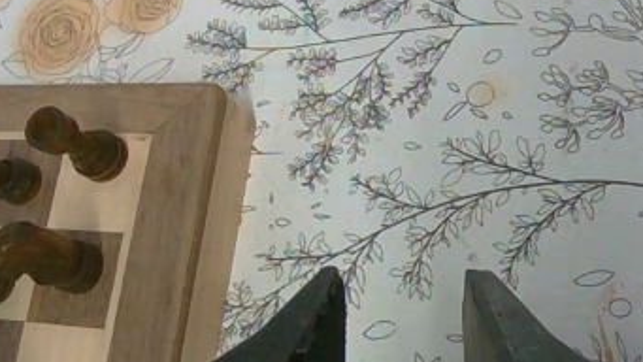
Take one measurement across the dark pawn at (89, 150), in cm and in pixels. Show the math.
Real size ≈ 3.3 cm
Edge pixels: (29, 120), (123, 167)
Apparent size = √((123 - 29)² + (167 - 120)²) = 105 px
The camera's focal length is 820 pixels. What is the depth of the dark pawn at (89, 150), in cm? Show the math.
Distance from the camera = focal length × real size / apparent size = 820 × 3.3 / 105 = 25.8 cm
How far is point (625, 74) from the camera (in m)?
0.26
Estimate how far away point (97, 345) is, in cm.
25.0
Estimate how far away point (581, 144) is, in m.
0.25
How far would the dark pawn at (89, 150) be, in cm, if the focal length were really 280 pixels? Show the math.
Distance from the camera = focal length × real size / apparent size = 280 × 3.3 / 105 = 8.8 cm
